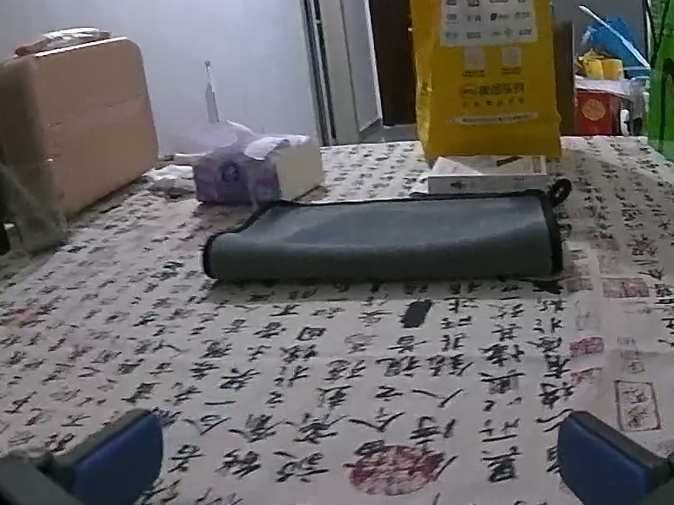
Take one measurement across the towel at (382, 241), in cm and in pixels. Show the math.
Actual span: about 28.9 cm
Endpoints: (202, 256), (560, 228)
Apparent span = sqrt((560 - 202)^2 + (256 - 228)^2) = 359 px
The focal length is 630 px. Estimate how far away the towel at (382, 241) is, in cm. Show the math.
Depth = focal length * actual span / apparent span = 630 * 28.9 / 359 = 50.7 cm
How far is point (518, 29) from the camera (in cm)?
70.4
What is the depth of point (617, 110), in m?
2.045
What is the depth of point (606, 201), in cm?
60.8
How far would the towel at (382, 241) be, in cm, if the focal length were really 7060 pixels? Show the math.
Depth = focal length * actual span / apparent span = 7060 * 28.9 / 359 = 568.3 cm
